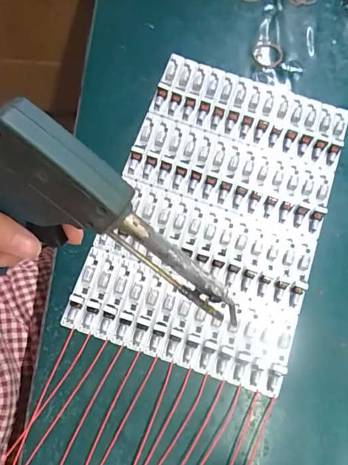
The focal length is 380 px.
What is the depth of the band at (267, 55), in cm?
40.6
